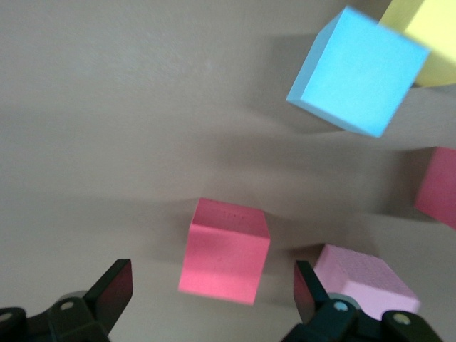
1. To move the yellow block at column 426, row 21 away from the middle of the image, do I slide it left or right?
right
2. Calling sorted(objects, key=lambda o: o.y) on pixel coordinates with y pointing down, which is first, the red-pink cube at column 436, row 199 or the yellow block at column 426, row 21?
the yellow block
